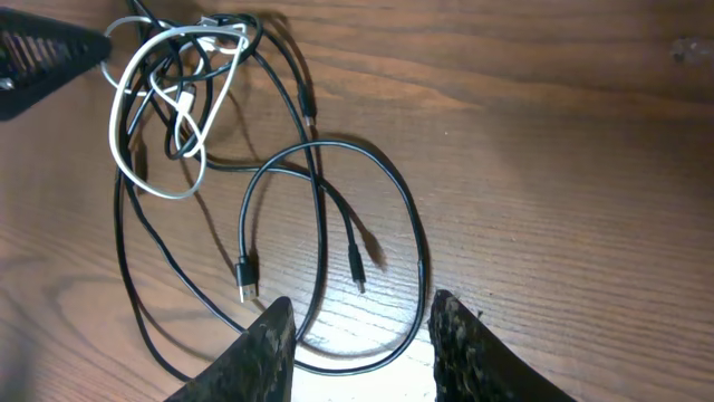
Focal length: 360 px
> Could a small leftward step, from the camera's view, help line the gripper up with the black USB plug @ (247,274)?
Yes.
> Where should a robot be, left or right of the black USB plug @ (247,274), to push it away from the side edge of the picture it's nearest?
Left.
